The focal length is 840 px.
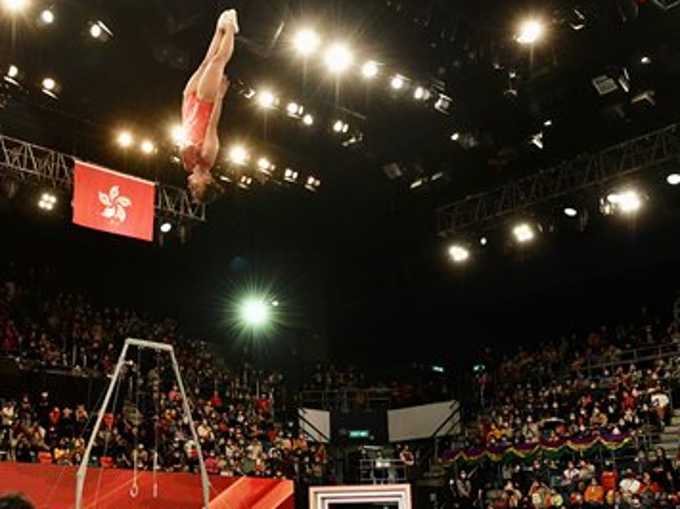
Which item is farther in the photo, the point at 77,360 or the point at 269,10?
the point at 77,360

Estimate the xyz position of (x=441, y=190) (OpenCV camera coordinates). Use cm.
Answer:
(277, -177, 2340)

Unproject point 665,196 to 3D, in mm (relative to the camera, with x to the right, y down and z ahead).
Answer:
(8111, -1458, 21756)

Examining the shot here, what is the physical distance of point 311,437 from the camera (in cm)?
2254

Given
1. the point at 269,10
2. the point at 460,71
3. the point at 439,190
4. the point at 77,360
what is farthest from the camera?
the point at 439,190

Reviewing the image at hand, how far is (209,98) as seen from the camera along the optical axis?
8291mm

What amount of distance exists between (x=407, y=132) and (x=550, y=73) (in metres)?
3.97

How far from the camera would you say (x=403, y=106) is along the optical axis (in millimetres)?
18300

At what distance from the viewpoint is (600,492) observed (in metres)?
16.8

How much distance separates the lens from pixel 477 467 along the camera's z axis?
19.8m

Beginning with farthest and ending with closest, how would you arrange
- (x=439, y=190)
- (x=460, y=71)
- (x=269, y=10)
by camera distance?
(x=439, y=190) > (x=460, y=71) > (x=269, y=10)

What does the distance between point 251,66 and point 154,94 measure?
241 cm

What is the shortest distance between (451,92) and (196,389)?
942 centimetres

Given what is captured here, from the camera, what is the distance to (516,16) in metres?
14.4

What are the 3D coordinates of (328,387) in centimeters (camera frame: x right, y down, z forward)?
(-35, 390, 2448)

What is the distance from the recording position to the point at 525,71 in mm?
15857

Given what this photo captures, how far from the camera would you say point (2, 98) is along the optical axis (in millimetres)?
15973

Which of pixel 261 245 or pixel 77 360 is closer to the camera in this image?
pixel 77 360

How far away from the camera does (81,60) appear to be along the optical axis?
1592 cm

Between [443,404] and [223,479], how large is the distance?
8.46 meters

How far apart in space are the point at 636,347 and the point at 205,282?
39.6 feet

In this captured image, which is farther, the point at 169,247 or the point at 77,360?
the point at 169,247

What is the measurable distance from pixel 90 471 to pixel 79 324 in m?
7.47
